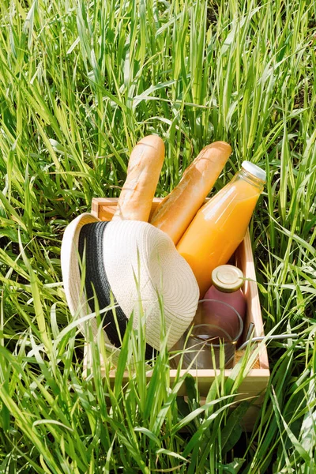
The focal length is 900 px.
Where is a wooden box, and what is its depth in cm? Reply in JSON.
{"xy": [251, 316], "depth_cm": 146.5}
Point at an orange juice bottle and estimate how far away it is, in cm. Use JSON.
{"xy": [221, 224], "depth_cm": 154.2}
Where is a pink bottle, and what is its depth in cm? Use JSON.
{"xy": [227, 289], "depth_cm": 144.3}
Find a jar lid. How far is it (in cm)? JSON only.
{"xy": [227, 278], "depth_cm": 145.8}
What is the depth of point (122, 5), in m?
1.804
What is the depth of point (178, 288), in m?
1.450
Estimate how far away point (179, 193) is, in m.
1.592
